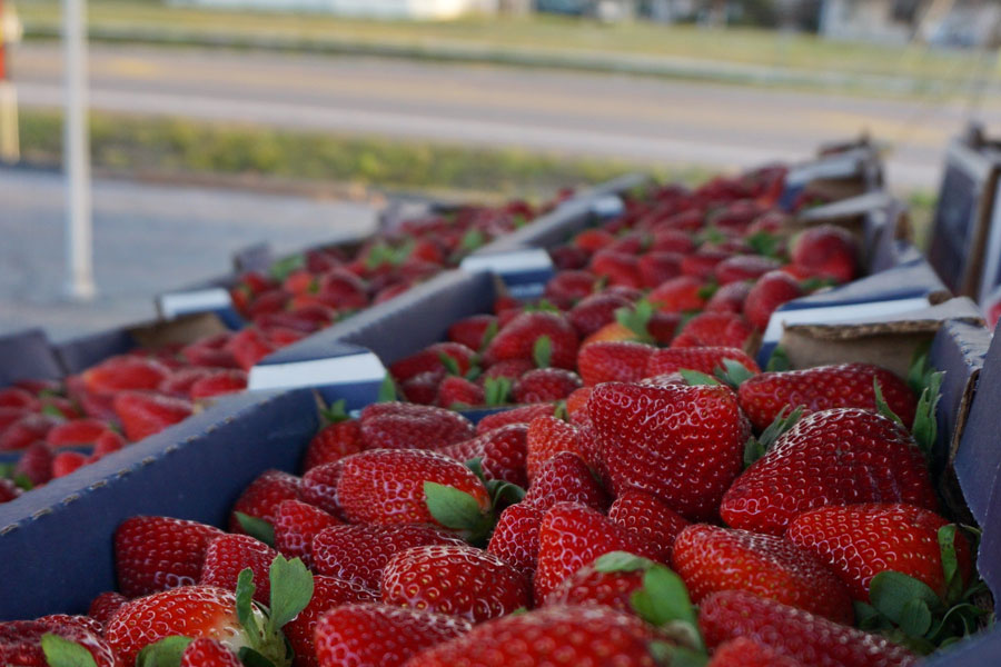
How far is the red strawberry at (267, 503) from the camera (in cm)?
63.9
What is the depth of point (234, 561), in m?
0.560
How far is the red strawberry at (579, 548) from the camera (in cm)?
51.0
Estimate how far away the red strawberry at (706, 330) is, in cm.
78.1
